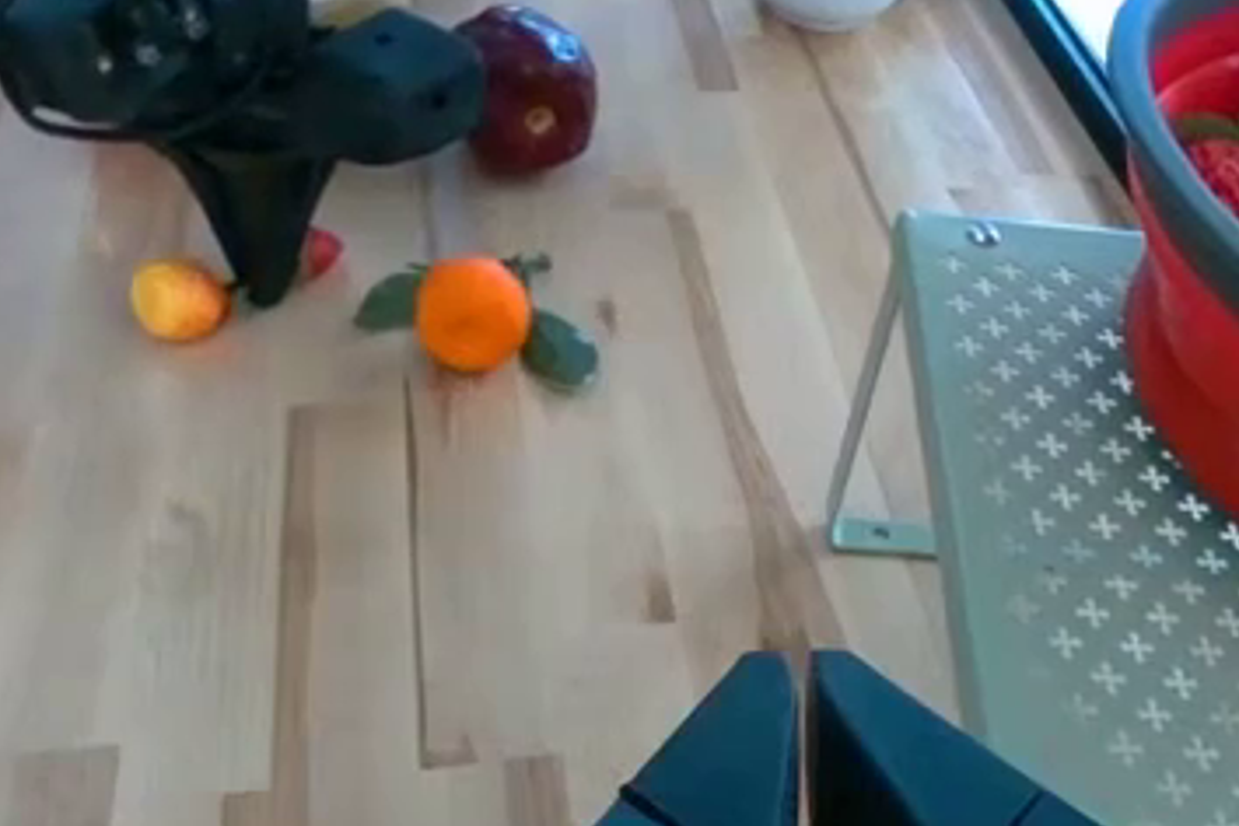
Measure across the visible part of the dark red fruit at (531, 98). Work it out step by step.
Physical size ≈ 7.0 cm
Edges: (520, 8), (540, 171)
Apparent size = √((540 - 520)² + (171 - 8)²) = 164 px
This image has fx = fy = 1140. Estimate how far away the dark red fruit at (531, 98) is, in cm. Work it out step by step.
Depth = focal length · physical size / apparent size = 1140 · 7.0 / 164 = 48.7 cm
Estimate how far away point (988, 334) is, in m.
0.294
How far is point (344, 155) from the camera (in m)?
0.386
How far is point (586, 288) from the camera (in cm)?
48.4
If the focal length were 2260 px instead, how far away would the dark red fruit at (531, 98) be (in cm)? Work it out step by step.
Depth = focal length · physical size / apparent size = 2260 · 7.0 / 164 = 96.5 cm
